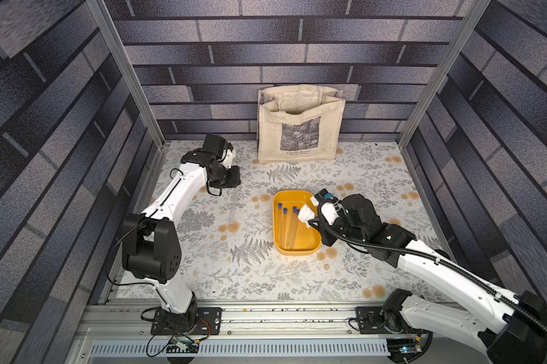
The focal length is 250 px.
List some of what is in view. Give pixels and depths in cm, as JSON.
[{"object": "beige canvas tote bag", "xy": [295, 122], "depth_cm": 94.9}]
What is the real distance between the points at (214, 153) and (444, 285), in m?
0.591
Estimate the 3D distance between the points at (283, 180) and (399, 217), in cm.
47.8
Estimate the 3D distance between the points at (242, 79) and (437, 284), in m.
0.898
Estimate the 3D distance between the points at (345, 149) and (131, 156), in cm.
94.5
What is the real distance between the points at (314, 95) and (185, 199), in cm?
73.7
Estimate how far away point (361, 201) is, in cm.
59.9
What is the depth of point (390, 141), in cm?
125.7
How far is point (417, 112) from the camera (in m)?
1.112
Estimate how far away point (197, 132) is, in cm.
123.7
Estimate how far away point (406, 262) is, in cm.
52.0
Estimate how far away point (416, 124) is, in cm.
116.0
